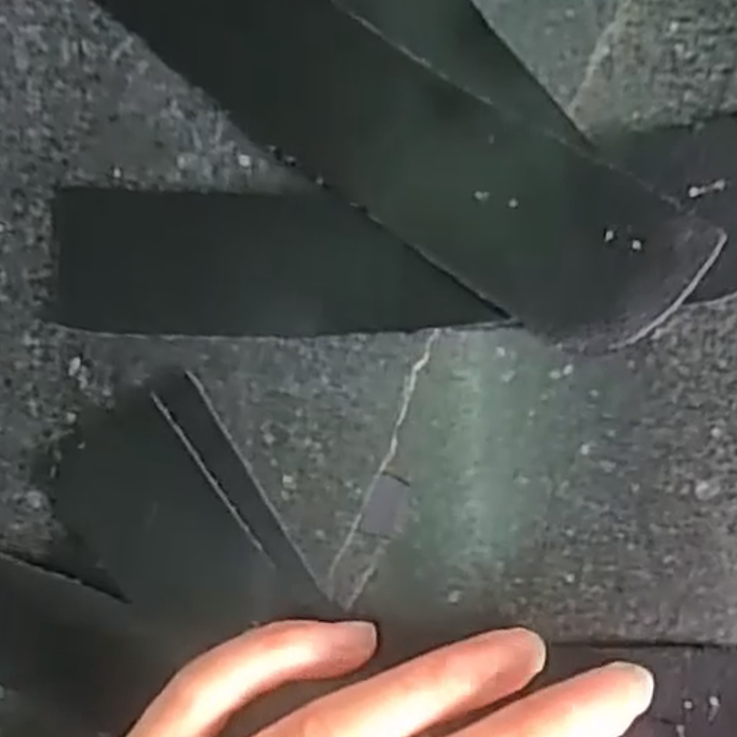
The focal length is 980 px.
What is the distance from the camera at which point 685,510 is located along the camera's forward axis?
8.16 inches

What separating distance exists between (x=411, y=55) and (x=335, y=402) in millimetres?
75

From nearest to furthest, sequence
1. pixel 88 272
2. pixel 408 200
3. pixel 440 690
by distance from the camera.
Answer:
pixel 440 690 → pixel 408 200 → pixel 88 272

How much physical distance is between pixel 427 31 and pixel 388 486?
0.320 feet

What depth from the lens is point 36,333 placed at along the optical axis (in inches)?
9.57

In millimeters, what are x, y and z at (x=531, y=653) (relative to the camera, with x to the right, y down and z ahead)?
(36, 63, 207)

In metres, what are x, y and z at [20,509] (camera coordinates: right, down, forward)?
(-0.083, 0.035, 0.241)

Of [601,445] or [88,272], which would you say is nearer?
[601,445]

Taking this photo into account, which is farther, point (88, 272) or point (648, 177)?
point (88, 272)

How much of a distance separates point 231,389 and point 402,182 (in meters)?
0.06

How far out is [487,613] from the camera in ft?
0.71

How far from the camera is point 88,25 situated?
244mm

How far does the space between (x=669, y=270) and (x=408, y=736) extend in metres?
0.11

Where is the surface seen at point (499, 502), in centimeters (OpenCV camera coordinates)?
(2.9, 3.0, 21.6)

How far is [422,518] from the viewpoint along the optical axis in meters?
0.22

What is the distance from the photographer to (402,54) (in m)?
0.22

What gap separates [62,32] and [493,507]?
0.14 meters

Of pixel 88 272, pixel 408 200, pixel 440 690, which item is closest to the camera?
pixel 440 690

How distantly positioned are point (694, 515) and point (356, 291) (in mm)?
89

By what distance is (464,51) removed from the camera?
220 mm

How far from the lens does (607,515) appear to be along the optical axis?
21.1cm

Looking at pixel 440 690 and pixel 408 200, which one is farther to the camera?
pixel 408 200

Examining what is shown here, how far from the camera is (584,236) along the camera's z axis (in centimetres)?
20.9
